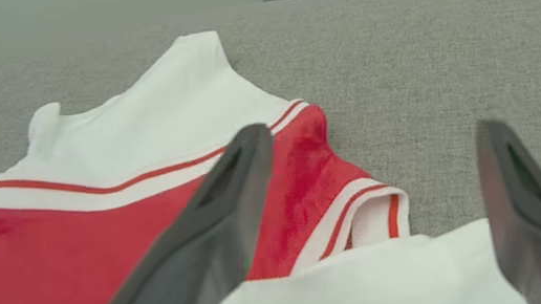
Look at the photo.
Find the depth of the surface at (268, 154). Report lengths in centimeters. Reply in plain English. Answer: From the lens, the surface at (268, 154) is about 10.7 centimeters away.
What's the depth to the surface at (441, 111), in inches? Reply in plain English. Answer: In camera coordinates, the surface at (441, 111) has a depth of 9.3 inches.
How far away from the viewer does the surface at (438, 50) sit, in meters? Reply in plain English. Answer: The camera sees the surface at (438, 50) at a depth of 0.274 meters.
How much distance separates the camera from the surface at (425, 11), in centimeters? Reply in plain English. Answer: Looking through the camera, the surface at (425, 11) is about 31.7 centimeters away.
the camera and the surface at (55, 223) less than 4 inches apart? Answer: no
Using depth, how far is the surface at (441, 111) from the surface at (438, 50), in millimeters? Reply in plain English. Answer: The surface at (438, 50) lies at a distance from the surface at (441, 111) of about 54 millimeters.
